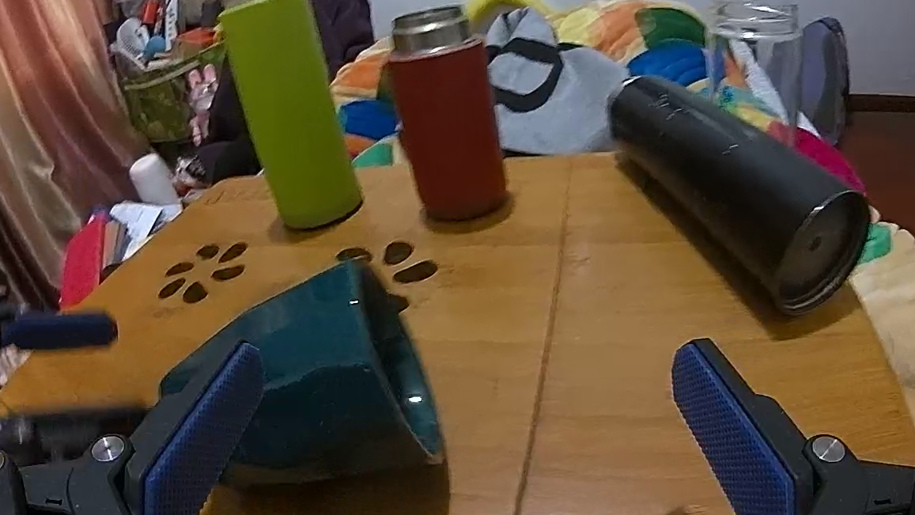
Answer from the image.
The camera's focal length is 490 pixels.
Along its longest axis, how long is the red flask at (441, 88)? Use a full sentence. The longest side of the red flask at (441, 88) is approximately 13.0cm.
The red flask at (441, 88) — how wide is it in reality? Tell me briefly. Width-wise, the red flask at (441, 88) comes in at 5.5cm.
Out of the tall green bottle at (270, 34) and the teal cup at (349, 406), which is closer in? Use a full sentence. Of the tall green bottle at (270, 34) and the teal cup at (349, 406), nearest the camera position is the teal cup.
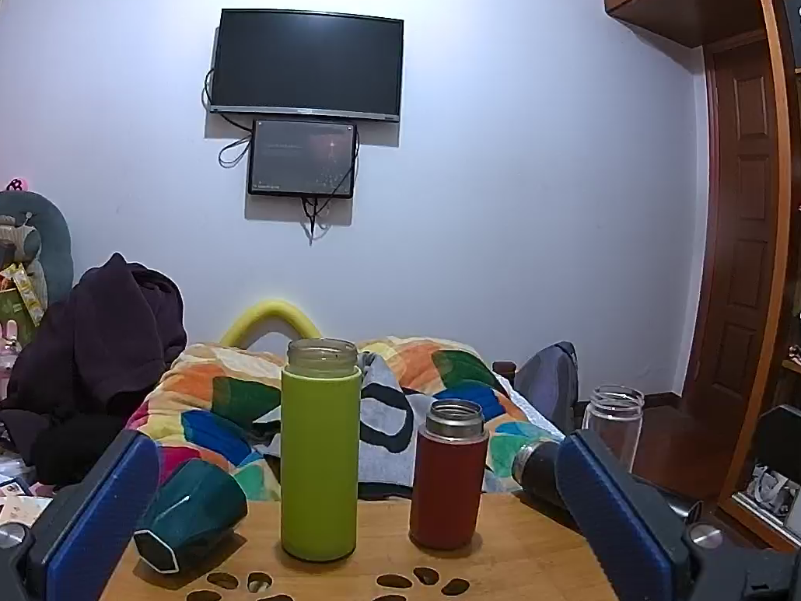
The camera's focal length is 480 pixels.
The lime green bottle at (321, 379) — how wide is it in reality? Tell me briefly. Width-wise, the lime green bottle at (321, 379) comes in at 6.0cm.
